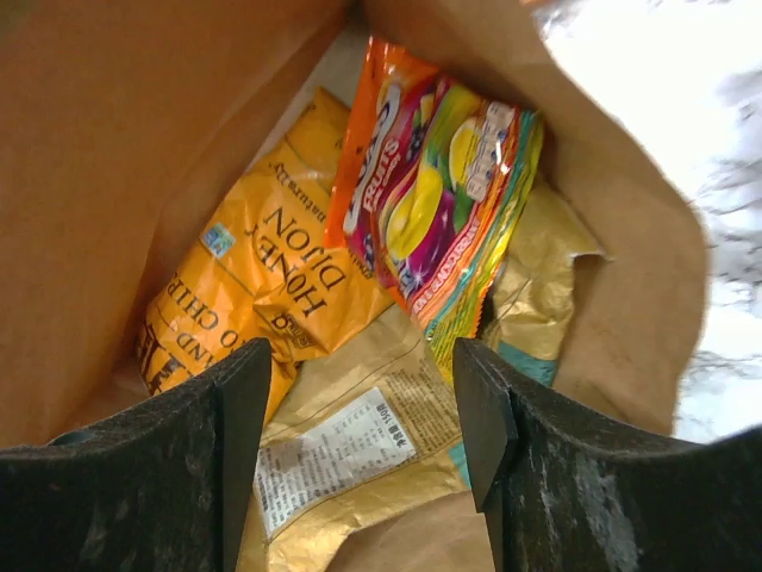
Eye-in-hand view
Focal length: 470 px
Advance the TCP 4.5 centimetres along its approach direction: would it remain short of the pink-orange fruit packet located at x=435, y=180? Yes.
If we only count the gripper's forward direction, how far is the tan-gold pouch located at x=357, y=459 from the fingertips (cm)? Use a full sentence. The tan-gold pouch located at x=357, y=459 lies ahead of the gripper tips, along the gripper axis, by 1 centimetre.
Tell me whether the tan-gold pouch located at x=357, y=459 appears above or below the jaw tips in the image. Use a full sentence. In the image, the tan-gold pouch located at x=357, y=459 is below the jaw tips.
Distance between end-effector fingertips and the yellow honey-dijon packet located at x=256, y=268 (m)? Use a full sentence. From the end effector fingertips to the yellow honey-dijon packet located at x=256, y=268 it is 0.19 metres.
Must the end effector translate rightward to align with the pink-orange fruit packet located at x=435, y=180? Yes.
